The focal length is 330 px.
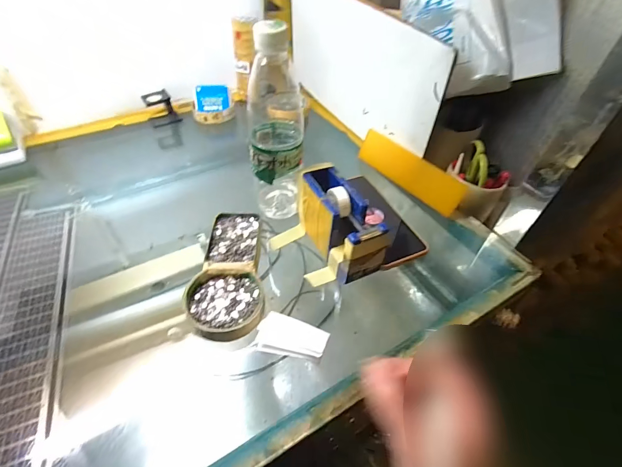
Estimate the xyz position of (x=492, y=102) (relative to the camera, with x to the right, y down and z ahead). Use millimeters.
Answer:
(267, -193, 482)

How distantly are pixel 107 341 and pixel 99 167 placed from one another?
39.0 cm

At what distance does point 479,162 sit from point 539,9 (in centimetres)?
18.1

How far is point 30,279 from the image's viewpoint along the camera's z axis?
14.66 inches

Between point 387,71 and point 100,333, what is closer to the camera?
point 100,333

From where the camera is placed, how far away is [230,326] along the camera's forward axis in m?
0.33

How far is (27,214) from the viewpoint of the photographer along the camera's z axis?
445mm

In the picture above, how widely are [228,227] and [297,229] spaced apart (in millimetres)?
90

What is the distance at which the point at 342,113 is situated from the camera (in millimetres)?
635

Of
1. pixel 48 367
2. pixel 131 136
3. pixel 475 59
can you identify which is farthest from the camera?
pixel 131 136

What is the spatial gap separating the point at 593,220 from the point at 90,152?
844mm

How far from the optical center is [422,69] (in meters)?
0.42

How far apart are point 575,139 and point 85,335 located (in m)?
0.62

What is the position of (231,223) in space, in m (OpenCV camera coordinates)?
(-0.104, -0.013, 0.430)

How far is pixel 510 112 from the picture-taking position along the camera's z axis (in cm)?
46.8

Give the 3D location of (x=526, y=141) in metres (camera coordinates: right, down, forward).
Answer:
(0.300, -0.128, 0.456)

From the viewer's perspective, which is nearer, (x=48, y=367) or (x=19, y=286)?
(x=48, y=367)

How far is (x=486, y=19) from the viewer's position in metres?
0.41

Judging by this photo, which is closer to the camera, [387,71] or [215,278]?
[215,278]

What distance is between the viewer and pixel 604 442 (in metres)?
1.33

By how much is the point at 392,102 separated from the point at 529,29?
7.17 inches

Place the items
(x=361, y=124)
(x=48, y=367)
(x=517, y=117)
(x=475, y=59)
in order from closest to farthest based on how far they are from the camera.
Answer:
1. (x=48, y=367)
2. (x=475, y=59)
3. (x=517, y=117)
4. (x=361, y=124)

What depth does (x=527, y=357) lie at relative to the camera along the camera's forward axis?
1.16 meters
